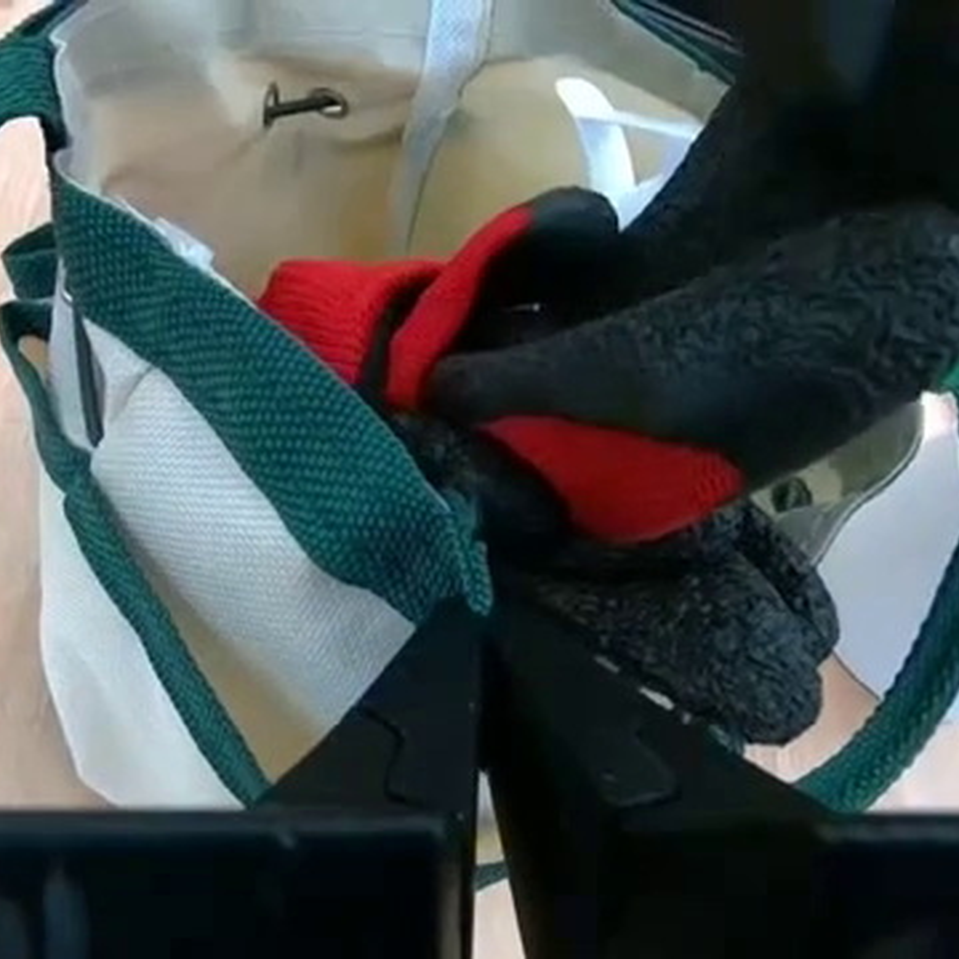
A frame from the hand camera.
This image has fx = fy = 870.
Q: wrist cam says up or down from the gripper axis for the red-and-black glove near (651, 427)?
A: up
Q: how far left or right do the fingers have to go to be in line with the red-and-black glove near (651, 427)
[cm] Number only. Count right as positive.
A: 2.0
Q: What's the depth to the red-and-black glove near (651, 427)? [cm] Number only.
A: 10.1
